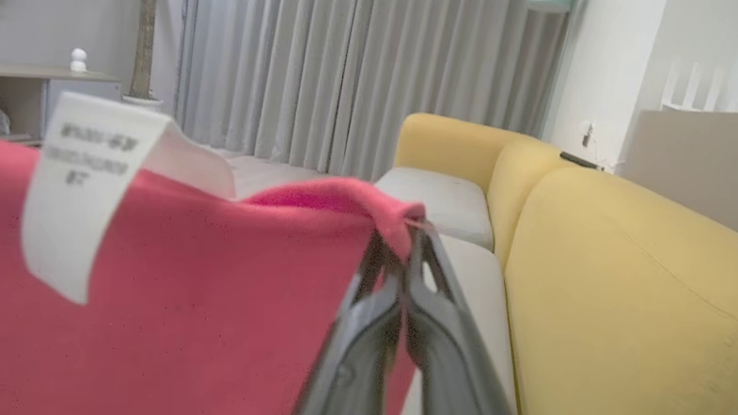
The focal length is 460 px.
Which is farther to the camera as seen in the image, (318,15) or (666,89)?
(318,15)

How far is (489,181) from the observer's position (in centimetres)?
253.6

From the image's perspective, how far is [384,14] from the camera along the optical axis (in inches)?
133.76

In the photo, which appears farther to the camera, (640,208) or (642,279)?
(640,208)

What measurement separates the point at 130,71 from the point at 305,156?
1.336m

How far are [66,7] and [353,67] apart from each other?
1827 mm

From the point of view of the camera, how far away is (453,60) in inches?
132.25

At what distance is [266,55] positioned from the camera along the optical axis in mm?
3651

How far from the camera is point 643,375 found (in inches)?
17.44

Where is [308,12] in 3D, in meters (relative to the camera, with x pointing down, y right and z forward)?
(-1.483, -0.454, 3.517)

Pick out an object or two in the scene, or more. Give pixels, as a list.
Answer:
- white tag (85,183)

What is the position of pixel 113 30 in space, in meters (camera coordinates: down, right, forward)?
(-1.161, -1.671, 3.088)

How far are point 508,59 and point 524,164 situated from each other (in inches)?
74.50

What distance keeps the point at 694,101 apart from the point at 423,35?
228.6 centimetres

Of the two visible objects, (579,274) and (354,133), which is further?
(354,133)

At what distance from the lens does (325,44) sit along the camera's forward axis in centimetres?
354.1

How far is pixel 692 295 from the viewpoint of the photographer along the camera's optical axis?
44.7 centimetres

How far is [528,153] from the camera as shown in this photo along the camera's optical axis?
5.751 feet
